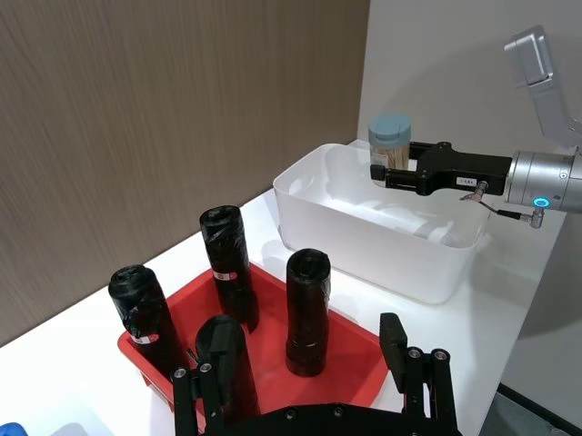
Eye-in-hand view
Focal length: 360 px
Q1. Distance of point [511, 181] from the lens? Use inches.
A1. The camera is 14.5 inches from point [511, 181].

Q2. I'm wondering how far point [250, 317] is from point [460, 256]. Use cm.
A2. Close to 26.5 centimeters.

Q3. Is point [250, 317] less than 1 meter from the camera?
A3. Yes

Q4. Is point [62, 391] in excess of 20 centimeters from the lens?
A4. Yes

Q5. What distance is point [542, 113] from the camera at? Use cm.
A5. Looks like 32.5 centimeters.

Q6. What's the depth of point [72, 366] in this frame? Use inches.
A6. About 17.0 inches.

